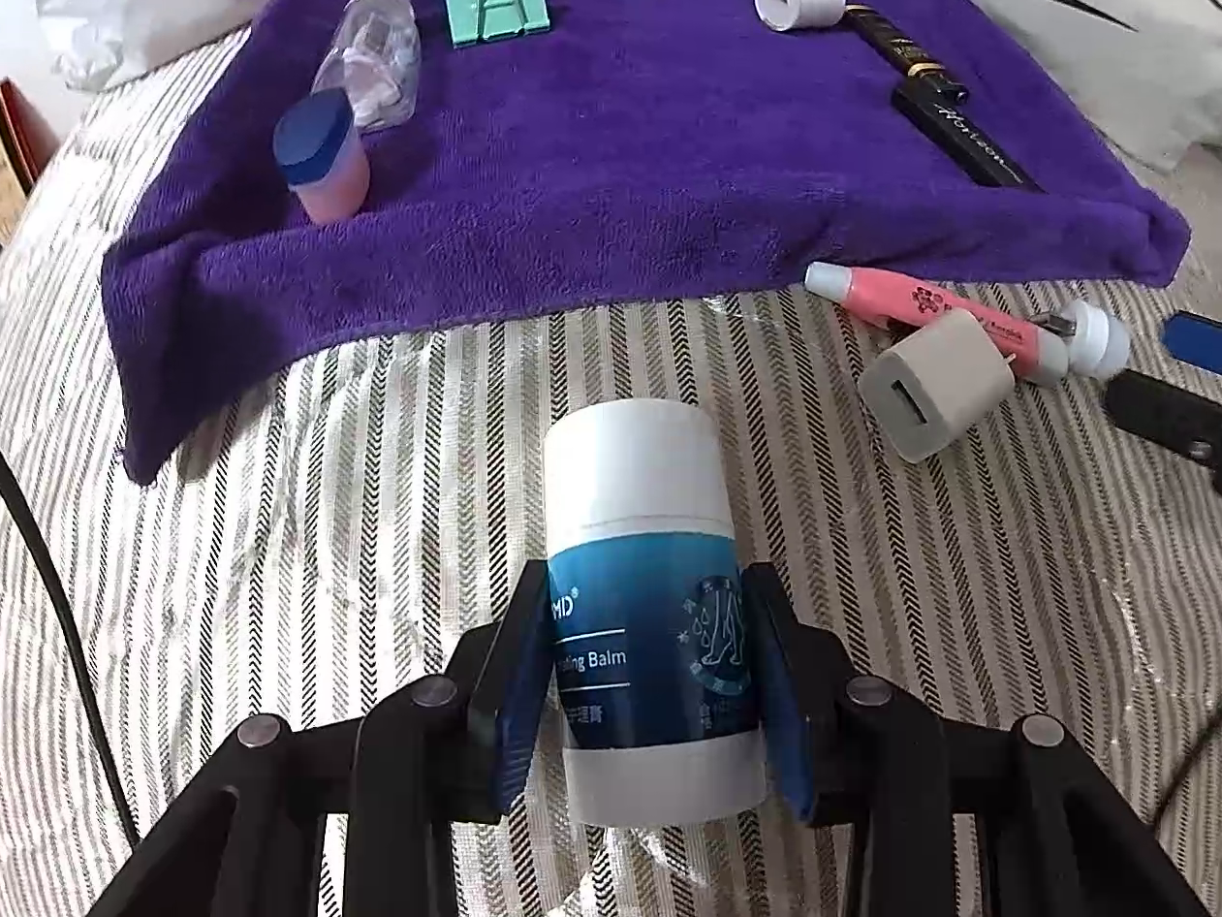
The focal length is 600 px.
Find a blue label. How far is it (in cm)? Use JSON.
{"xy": [647, 597], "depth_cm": 9.3}
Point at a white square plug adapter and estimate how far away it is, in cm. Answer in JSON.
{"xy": [933, 390], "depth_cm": 12.5}
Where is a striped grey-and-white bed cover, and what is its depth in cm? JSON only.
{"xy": [290, 529], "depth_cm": 12.7}
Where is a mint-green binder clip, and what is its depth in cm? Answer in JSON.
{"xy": [495, 7], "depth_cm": 19.7}
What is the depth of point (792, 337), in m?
0.158
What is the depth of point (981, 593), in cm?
13.0
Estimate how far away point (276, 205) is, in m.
0.158
